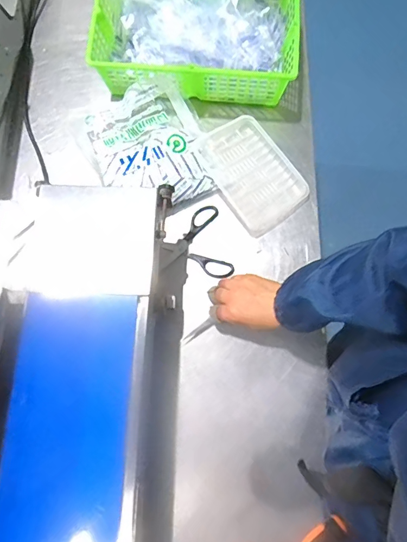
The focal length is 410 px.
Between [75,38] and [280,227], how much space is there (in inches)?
22.05

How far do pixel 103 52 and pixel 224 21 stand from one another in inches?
8.80

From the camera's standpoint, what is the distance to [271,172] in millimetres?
696

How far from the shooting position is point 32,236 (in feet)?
2.208

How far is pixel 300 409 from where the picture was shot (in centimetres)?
61.5

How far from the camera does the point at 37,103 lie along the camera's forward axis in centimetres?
75.0

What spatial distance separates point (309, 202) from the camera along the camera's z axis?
0.684 meters

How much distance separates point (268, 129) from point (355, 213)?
0.951 metres

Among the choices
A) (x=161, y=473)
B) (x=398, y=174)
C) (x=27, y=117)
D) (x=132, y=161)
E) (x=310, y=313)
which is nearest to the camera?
(x=310, y=313)

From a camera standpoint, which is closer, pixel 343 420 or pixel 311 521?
pixel 343 420

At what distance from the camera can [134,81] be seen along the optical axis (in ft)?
2.279

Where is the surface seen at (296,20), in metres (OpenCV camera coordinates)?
(0.155, -0.416, 0.649)

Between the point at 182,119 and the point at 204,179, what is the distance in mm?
132

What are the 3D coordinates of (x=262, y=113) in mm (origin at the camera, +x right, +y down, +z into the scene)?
(109, -289, 730)

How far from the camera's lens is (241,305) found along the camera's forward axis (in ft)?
1.856

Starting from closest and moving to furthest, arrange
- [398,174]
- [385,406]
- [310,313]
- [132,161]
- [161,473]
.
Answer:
[385,406] < [310,313] < [161,473] < [132,161] < [398,174]

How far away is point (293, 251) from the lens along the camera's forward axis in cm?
66.7

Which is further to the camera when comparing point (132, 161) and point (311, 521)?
point (132, 161)

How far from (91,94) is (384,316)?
644mm

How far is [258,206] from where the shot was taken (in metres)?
0.680

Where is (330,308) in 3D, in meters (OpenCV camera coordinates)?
(0.142, 0.041, 0.459)

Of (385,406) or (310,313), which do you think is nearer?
(385,406)

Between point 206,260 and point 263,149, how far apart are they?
22.6 centimetres
